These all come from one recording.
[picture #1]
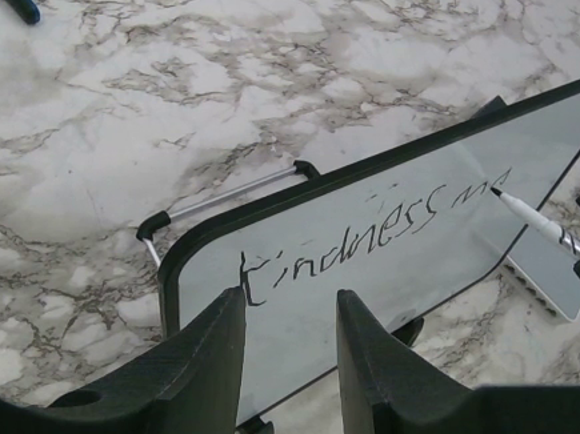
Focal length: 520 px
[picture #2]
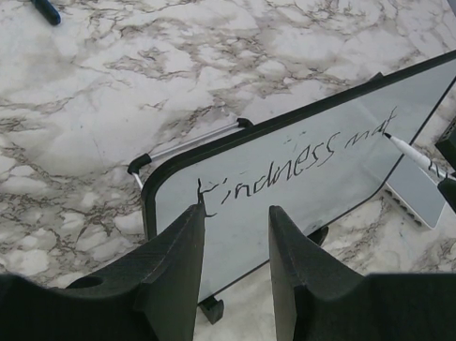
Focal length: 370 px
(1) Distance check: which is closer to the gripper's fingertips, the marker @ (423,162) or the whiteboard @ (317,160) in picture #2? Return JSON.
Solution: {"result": "whiteboard"}
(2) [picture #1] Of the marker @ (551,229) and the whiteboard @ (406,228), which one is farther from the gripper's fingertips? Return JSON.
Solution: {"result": "marker"}
